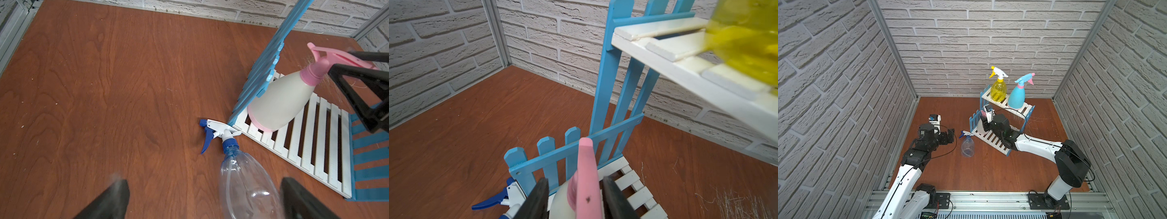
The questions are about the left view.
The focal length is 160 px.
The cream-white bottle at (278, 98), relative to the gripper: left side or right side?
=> Right
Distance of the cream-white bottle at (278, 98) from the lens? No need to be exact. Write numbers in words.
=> Thirty centimetres
